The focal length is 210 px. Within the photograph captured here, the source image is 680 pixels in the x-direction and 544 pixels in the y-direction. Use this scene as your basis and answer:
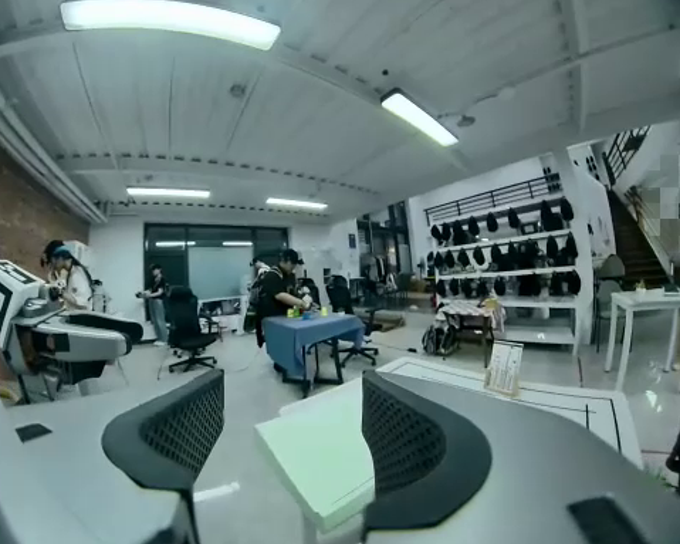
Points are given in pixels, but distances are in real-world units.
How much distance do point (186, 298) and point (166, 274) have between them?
1.943 meters

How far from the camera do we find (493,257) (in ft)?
8.889

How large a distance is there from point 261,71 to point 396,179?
3097 millimetres

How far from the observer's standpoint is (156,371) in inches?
79.92

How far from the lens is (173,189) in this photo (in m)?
2.302

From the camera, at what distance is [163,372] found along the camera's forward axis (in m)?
2.024

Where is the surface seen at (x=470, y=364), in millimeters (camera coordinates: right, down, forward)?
(1567, 1067, 2345)

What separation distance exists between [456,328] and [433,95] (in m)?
2.724

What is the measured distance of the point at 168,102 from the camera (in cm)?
125.6

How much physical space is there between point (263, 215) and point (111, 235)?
11.191 feet

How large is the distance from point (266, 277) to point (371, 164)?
2398 millimetres

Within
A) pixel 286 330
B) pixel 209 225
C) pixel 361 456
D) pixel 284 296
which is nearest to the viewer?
pixel 361 456

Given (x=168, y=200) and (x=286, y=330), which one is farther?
(x=168, y=200)

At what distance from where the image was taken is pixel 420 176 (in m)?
3.843

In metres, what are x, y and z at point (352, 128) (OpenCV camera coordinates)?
(0.212, -1.690, 2.295)

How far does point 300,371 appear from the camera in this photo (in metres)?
1.697

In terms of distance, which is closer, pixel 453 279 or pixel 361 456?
pixel 361 456

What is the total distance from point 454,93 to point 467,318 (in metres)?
2.692

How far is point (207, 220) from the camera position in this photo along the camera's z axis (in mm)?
4064

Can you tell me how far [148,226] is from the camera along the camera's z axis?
3332 mm

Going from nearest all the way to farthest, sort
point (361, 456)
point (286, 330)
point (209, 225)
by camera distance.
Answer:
point (361, 456) < point (286, 330) < point (209, 225)

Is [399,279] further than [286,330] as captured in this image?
Yes

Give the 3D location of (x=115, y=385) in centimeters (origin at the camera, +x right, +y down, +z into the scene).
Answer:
(-243.5, 135.8, 143.9)
